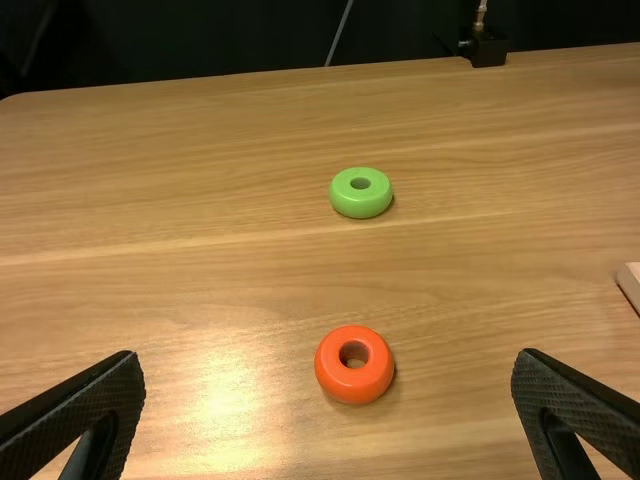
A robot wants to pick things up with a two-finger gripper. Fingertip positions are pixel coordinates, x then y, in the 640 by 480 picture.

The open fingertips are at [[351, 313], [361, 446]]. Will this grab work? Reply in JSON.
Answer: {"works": true}

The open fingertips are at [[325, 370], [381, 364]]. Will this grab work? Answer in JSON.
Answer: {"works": false, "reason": "too_narrow"}

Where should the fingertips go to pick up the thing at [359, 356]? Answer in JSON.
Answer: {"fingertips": [[296, 369], [411, 373]]}

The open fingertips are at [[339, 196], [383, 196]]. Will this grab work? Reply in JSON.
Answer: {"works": false, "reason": "too_narrow"}

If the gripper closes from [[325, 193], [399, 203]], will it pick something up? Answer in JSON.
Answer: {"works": true}

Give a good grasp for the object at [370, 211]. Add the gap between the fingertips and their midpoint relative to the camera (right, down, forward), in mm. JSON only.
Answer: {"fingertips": [[317, 198], [404, 199]], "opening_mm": 73, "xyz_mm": [31, -33, 331]}

